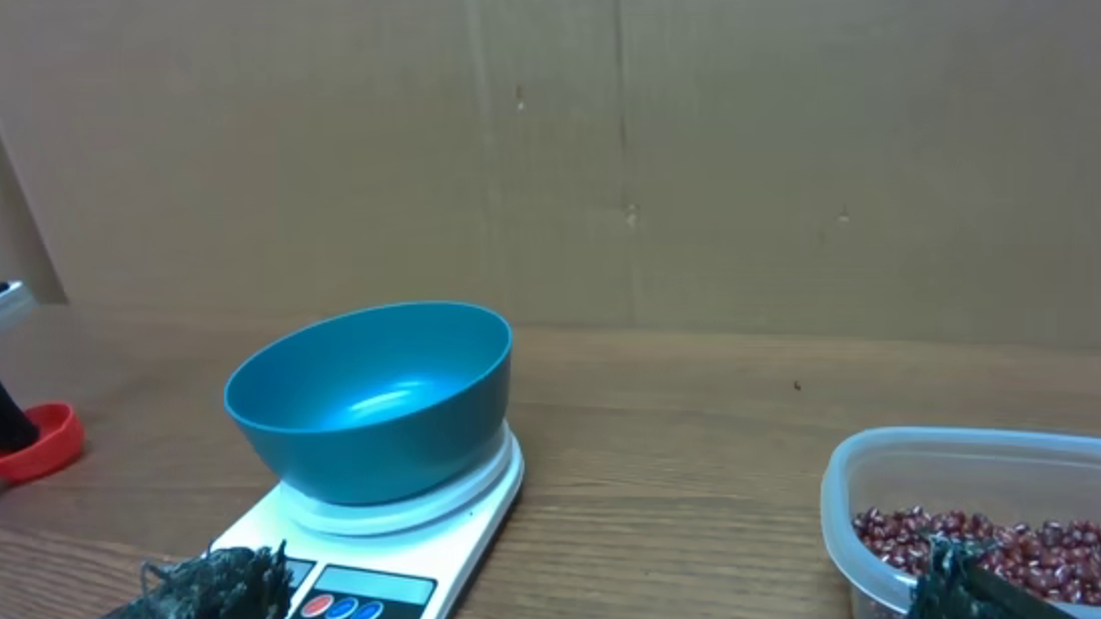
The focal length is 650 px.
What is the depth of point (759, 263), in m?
0.59
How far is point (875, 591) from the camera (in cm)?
24.4
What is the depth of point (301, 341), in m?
0.43
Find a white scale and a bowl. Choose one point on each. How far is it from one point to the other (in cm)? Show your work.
White scale: at (383, 559), depth ≈ 34.3 cm
Bowl: at (365, 401), depth ≈ 45.4 cm
Difference in the image plane ≈ 8.9 cm
Depth difference = 45.4 - 34.3 = 11.1 cm
Distance = √(difference in the image plane² + depth difference²) = √(8.9² + 11.1²) = 14.2 cm
